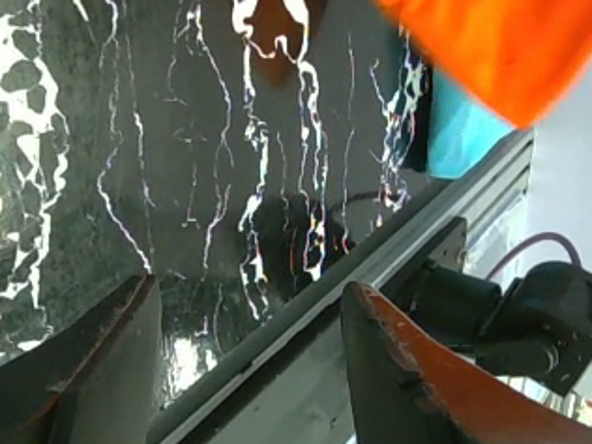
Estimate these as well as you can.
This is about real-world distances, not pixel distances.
Question: How far off is pixel (162,377) from pixel (135,242)?
Answer: 3.1 in

Question: How far off is pixel (381,12) from pixel (478,304)?
Answer: 9.3 in

Question: How far off is pixel (218,347) from pixel (388,381)?
Answer: 11.6 in

Question: Could you estimate how far pixel (381,12) is from the camera?
Answer: 18.0 in

Question: Camera distance of pixel (162,377)?
Answer: 14.1 in

